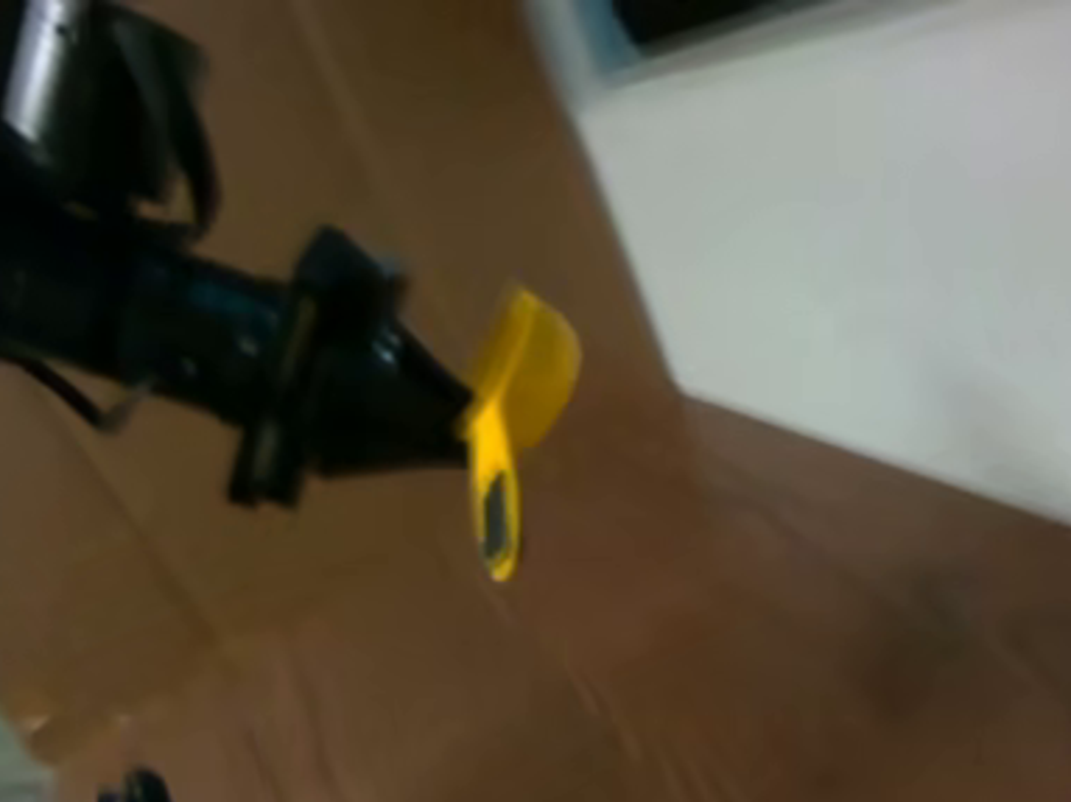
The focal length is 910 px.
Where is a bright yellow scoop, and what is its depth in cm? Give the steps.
Position in the image: (529, 367)
Opposite edges: (461, 419), (536, 443)
Size in pixels = sqrt((536 - 461)^2 + (443 - 419)^2) = 79 px
Actual size ≈ 3.0 cm
Distance from the camera = focal length * actual size / size in pixels = 910 * 3.0 / 79 = 34.6 cm
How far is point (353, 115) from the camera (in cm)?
87.7
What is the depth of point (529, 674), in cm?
73.3
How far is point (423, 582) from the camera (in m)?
0.940
